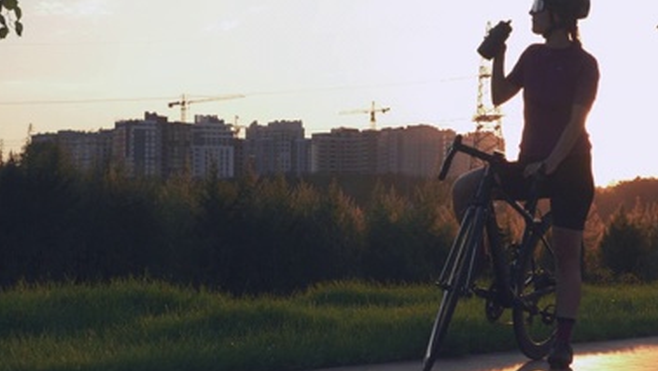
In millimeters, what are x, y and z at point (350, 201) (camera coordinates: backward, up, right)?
(-23527, -251, 349)

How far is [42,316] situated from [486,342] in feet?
11.4

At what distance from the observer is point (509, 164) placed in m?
9.04

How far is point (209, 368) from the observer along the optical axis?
8.49m

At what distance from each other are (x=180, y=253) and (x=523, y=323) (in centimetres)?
1210

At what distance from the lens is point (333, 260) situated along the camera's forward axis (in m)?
21.9

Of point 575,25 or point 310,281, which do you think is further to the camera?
point 310,281

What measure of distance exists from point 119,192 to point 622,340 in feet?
35.4

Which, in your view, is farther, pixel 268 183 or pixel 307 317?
pixel 268 183

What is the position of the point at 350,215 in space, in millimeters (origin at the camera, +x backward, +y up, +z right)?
(-22843, -460, 339)

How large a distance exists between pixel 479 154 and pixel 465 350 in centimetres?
165

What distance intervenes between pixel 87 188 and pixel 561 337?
12.6 metres

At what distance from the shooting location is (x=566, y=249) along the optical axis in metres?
9.16

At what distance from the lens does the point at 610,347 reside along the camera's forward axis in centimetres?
1042

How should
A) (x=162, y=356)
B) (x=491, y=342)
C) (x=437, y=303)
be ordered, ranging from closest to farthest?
(x=162, y=356)
(x=491, y=342)
(x=437, y=303)

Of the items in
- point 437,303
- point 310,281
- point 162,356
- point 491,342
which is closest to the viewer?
point 162,356

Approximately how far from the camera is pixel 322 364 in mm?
9059

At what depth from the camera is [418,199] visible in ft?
80.4

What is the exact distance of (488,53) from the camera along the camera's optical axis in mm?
9198

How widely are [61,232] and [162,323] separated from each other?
937 cm

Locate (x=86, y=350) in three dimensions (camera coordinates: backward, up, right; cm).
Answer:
(-900, -100, -147)

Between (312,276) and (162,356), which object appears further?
(312,276)

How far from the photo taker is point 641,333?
38.0 feet
